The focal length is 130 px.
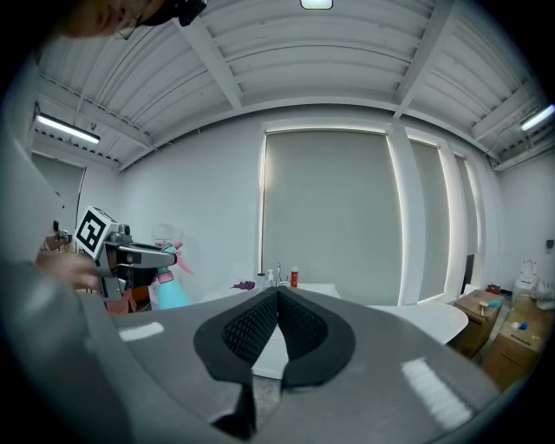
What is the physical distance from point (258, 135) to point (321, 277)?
1.696 metres

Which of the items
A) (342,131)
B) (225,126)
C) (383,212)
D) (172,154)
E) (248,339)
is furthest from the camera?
(172,154)

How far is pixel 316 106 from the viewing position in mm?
1220

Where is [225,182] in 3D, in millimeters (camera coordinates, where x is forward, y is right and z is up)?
(1353, -576, 437)

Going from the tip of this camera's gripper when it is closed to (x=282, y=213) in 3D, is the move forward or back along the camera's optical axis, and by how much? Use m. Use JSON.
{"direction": "forward", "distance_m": 1.263}

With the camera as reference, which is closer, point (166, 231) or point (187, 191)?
point (166, 231)

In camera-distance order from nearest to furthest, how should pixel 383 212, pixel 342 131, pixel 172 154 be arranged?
pixel 383 212
pixel 342 131
pixel 172 154

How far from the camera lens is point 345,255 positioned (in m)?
1.220

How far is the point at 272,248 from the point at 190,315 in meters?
1.324

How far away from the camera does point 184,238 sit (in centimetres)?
141.4

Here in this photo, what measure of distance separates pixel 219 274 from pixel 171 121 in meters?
2.309

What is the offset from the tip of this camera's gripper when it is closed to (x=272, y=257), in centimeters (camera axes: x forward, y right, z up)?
(124.5, -4.2, -31.6)

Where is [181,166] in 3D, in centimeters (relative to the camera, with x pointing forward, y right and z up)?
(154.0, -136.2, 80.0)

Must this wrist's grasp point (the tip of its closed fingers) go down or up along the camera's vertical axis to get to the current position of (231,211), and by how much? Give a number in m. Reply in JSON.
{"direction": "up", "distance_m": 0.167}

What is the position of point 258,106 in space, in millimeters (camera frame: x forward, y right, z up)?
(1182, -208, 1305)

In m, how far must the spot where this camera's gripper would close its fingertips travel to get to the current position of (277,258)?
1.277

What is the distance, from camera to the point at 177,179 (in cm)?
153.2

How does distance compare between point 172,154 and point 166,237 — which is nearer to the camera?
point 166,237

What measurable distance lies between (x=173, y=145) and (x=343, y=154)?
2542 millimetres

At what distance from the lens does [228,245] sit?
128.2 centimetres

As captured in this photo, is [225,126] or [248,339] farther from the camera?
[225,126]

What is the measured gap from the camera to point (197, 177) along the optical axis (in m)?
1.449

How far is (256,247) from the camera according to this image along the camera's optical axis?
1.270 m

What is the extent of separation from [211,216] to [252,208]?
1.647 feet

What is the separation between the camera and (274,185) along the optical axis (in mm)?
1409

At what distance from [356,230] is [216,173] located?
1.664 metres

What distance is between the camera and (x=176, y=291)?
0.190 m
